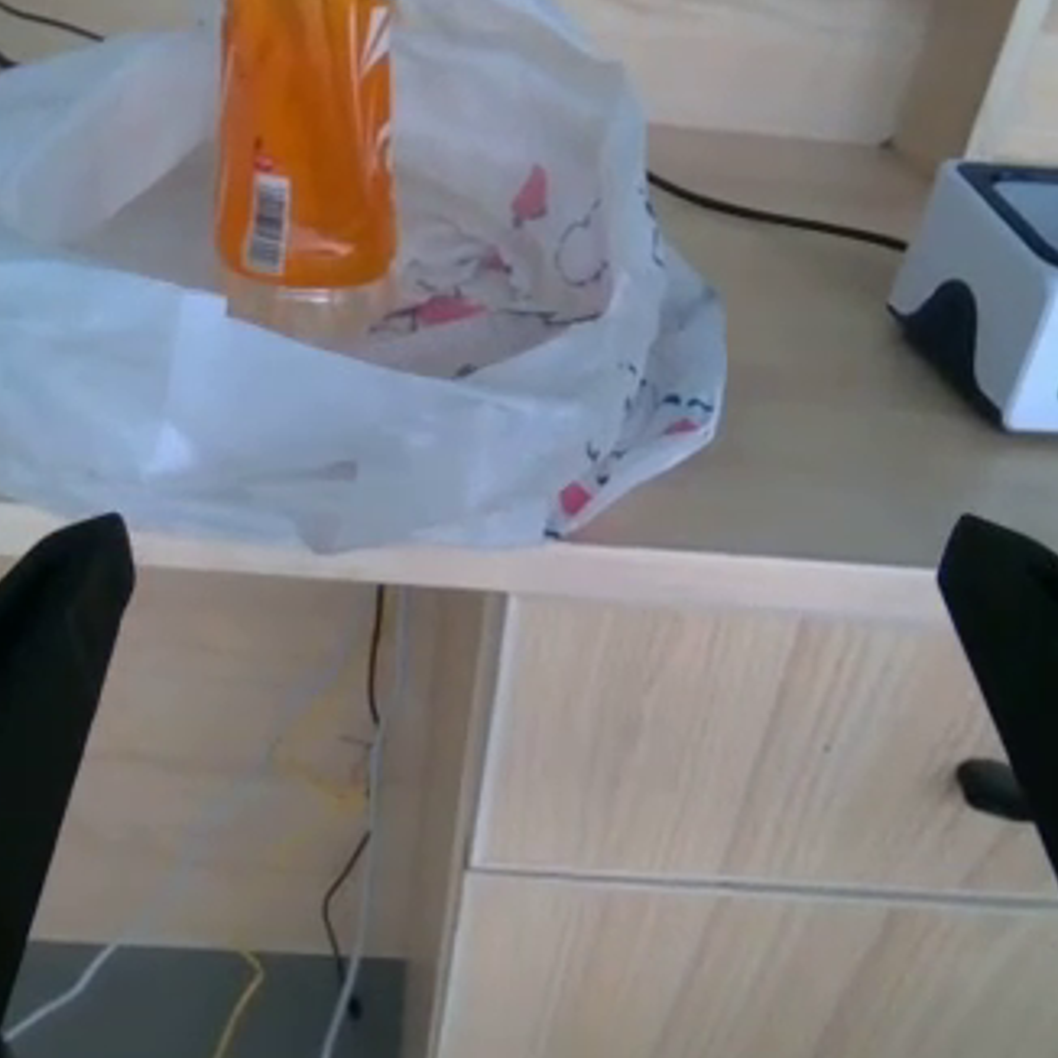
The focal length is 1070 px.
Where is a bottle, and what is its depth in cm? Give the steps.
Location: (306, 193)
Edges: (222, 167), (391, 167)
Size in pixels = 391 - 222 = 169 px
Real size ≈ 6.0 cm
Depth = focal length · real size / size in pixels = 1070 · 6.0 / 169 = 38.0 cm
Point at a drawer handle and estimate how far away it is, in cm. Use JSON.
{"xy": [975, 777], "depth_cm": 36.1}
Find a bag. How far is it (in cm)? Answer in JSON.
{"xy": [102, 397], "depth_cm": 19.7}
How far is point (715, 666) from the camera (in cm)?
33.6
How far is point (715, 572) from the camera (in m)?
0.31
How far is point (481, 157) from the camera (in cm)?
47.4
